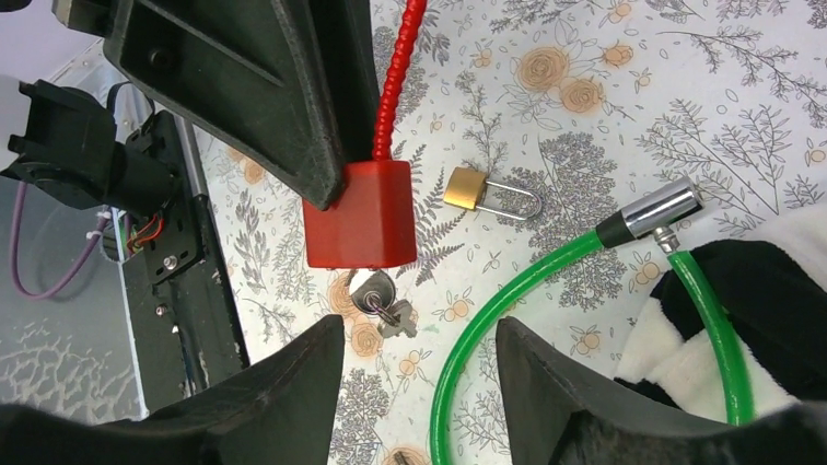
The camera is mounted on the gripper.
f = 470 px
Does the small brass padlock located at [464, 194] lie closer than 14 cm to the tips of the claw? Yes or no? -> No.
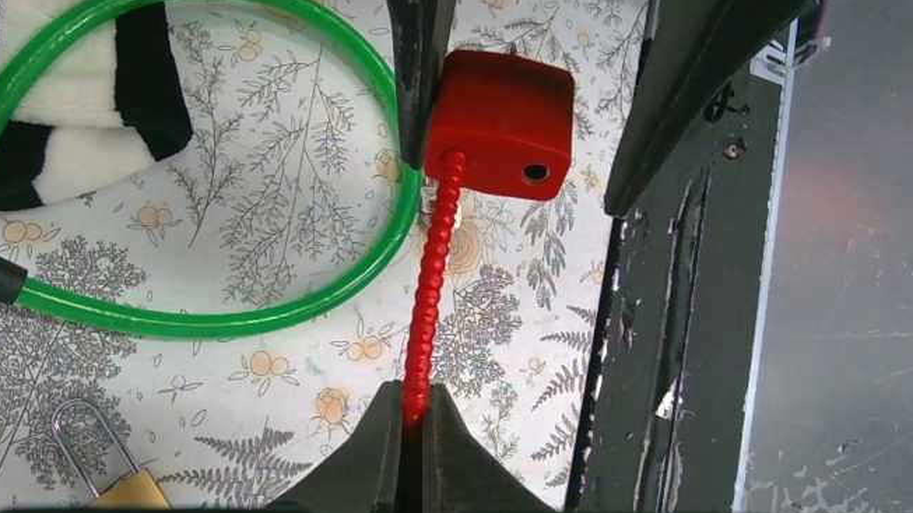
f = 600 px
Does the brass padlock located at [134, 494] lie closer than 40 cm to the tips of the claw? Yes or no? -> Yes.
